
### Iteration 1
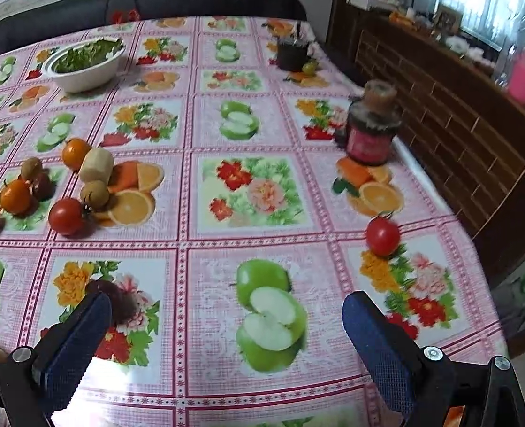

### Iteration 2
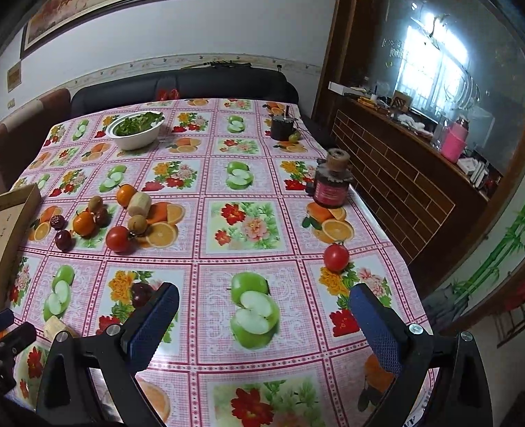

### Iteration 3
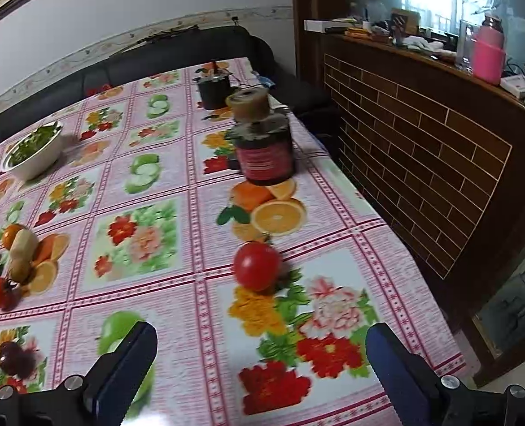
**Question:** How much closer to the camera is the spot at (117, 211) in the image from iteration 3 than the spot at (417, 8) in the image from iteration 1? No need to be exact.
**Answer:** 0.58 m

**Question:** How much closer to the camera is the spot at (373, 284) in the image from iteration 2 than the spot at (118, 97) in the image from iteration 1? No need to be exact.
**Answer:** 0.13 m

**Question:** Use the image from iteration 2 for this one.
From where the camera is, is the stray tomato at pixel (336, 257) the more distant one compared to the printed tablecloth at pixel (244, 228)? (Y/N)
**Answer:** N

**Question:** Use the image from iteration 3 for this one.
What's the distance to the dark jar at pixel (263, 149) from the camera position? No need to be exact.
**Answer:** 0.24 m

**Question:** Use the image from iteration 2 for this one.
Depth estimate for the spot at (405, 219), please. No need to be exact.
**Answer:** 0.77 m

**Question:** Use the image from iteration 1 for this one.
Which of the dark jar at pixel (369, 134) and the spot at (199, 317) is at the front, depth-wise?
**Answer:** The spot at (199, 317)

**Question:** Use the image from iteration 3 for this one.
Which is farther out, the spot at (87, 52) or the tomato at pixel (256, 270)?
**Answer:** The spot at (87, 52)

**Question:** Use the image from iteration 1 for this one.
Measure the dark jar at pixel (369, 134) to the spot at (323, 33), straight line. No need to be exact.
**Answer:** 1.70 m

